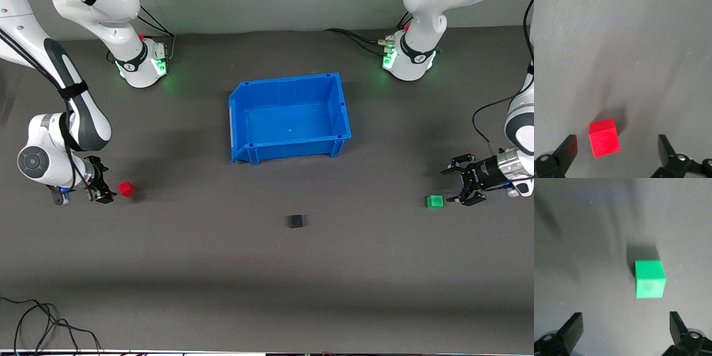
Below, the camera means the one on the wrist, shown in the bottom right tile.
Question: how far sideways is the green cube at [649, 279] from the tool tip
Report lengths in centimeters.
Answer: Right 2.7cm

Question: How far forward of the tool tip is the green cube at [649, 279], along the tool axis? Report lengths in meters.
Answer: 0.013m

